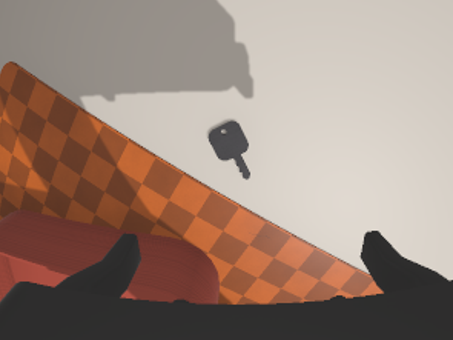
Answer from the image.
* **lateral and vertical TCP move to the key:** left: 0.012 meters and up: 0.010 meters
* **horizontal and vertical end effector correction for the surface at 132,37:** left: 0.085 meters and up: 0.093 meters
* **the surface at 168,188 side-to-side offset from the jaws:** left: 0.062 meters
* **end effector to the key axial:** 0.120 meters
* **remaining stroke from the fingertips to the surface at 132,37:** 0.127 meters
